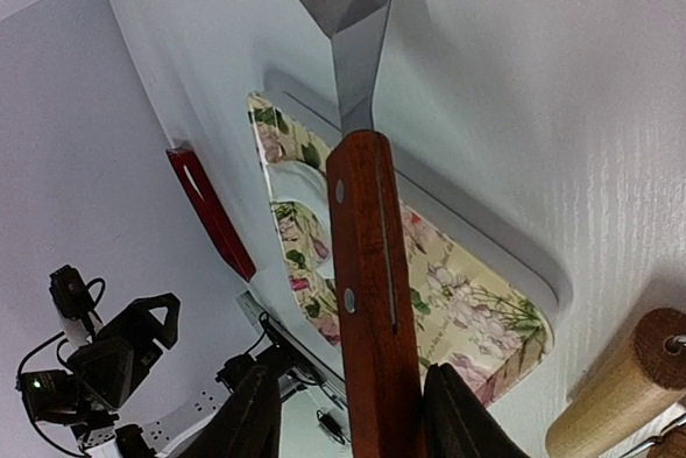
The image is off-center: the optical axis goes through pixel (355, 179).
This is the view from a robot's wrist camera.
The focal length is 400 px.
Question: I'm trying to figure out where the wooden handle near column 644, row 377 is compared to the tips of the gripper fingers. Can you give me x, y, z in centimeters? The axes follow the camera: x right, y up, z backward.
Answer: (8.2, -0.6, 0.8)

